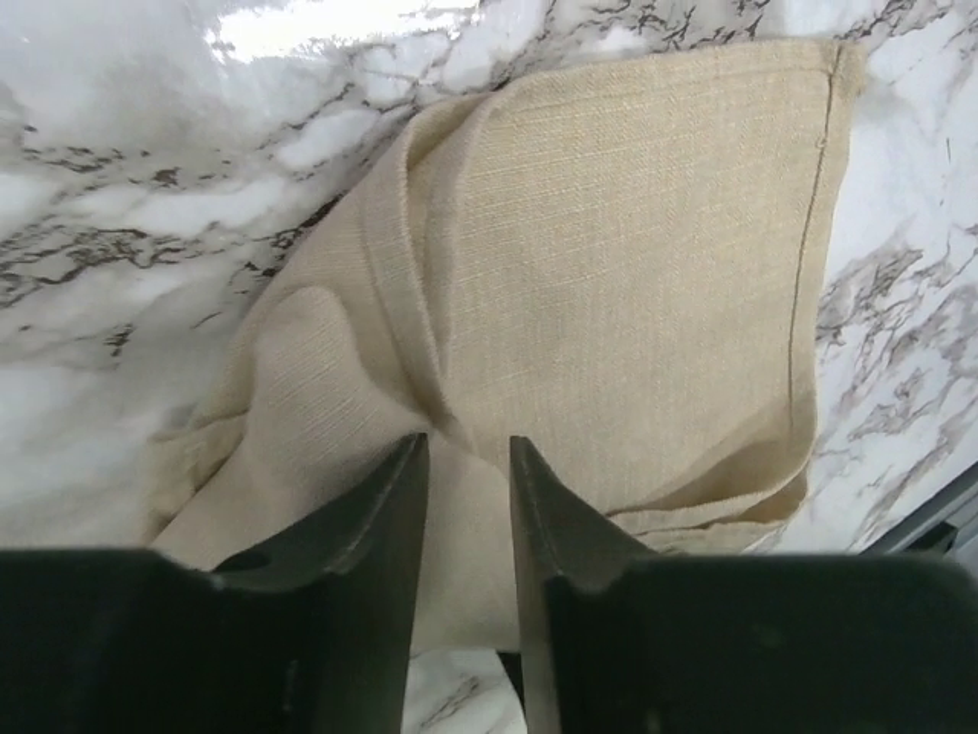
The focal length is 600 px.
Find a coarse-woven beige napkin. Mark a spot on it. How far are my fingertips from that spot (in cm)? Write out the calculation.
Where the fingertips would meet: at (467, 449), depth ~ 14.9 cm
Coarse-woven beige napkin: at (575, 263), depth ~ 18.2 cm
Forward = object depth - fingertip depth = 18.2 - 14.9 = 3.3 cm
Right of the fingertips ~ 3.1 cm
Down from the fingertips ~ -5.2 cm
Straight-line distance = sqrt(forward**2 + right**2 + down**2) = sqrt(3.3**2 + 3.1**2 + (-5.2)**2) = 6.9 cm
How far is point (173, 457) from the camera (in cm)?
13.7
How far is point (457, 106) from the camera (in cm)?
14.4
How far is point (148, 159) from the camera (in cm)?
11.8
